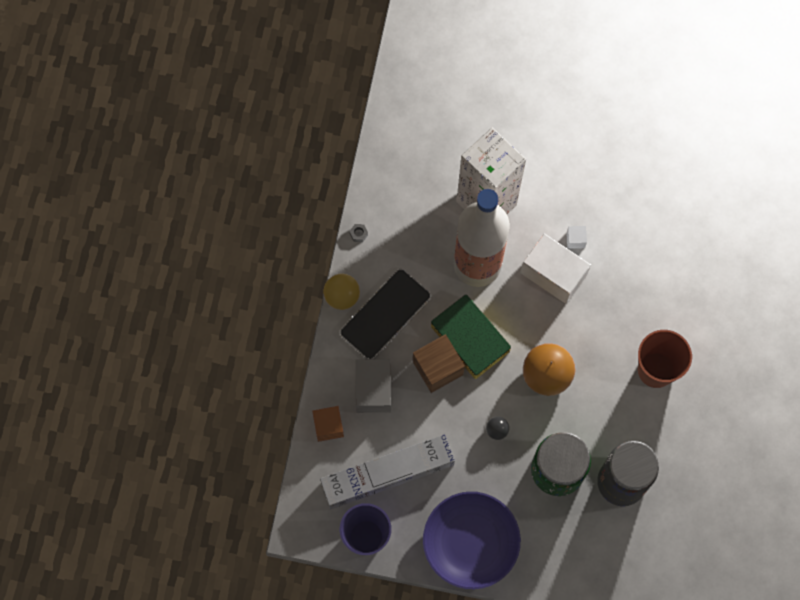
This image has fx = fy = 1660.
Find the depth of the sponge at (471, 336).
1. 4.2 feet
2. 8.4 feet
2.

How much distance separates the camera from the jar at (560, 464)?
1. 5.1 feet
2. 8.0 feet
2.

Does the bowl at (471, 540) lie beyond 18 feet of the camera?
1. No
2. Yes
1.

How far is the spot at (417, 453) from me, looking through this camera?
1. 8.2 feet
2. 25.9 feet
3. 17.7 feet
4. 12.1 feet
1.

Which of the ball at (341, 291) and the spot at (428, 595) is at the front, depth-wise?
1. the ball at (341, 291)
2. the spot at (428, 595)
1.

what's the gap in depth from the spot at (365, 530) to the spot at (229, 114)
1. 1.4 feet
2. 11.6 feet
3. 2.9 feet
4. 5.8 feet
3.

